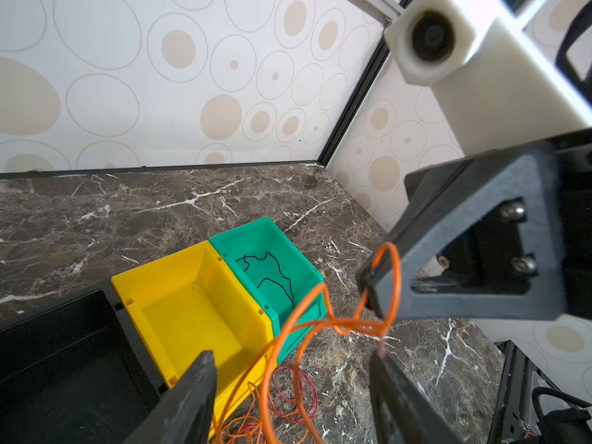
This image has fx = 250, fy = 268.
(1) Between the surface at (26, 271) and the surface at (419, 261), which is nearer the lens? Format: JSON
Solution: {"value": "surface at (419, 261)"}
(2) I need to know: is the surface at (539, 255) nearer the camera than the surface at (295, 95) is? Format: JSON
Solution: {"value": true}
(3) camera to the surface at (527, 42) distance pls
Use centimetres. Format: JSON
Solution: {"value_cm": 9.7}
